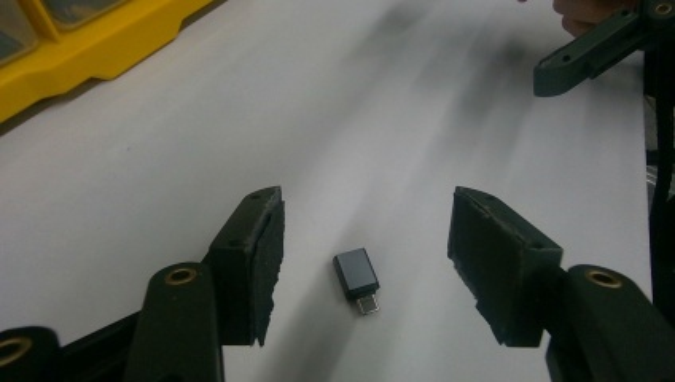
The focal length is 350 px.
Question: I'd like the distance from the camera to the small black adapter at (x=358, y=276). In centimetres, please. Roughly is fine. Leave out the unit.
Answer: 15

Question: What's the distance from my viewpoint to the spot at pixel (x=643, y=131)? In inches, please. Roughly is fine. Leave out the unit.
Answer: 9

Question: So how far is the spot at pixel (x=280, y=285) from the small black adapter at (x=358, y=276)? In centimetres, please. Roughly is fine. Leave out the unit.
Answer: 3

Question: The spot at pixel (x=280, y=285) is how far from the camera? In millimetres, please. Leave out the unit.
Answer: 147

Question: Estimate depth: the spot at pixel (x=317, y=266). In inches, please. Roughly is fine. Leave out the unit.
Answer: 6

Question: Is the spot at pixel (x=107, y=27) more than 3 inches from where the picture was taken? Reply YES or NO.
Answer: YES.

